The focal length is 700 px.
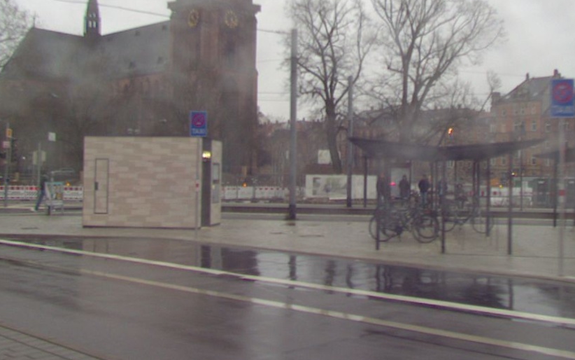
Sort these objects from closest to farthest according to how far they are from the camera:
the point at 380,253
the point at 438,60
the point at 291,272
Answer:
the point at 380,253 → the point at 291,272 → the point at 438,60

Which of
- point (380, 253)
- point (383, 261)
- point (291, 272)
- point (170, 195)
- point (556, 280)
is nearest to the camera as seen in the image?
point (556, 280)

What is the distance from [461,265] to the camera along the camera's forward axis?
1308 centimetres

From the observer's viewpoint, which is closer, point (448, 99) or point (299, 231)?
point (299, 231)

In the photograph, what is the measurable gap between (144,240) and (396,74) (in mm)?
48259

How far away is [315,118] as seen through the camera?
61862 mm

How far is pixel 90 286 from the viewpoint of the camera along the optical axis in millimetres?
22013

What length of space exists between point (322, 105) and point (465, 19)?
14754 millimetres

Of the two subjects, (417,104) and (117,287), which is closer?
(117,287)

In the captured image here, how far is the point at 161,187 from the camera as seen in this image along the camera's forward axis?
21759 mm

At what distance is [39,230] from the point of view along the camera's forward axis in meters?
22.6

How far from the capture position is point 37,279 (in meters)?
11.0

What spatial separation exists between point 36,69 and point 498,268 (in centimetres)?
5972

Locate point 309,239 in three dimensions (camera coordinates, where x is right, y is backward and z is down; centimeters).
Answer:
(65, -2010, 163)

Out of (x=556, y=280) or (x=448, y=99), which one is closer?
(x=556, y=280)

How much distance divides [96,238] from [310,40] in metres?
49.3

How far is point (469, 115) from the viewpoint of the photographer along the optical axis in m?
58.3

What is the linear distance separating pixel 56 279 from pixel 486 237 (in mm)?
13230

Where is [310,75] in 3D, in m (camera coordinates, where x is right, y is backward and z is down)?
(2.22, -63.73, -9.34)

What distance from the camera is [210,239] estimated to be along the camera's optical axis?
19095 millimetres

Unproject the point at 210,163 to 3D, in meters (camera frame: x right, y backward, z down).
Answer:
(-2.47, -23.03, -0.54)

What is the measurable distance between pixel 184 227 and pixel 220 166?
326 centimetres

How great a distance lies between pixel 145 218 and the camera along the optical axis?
21.8 metres
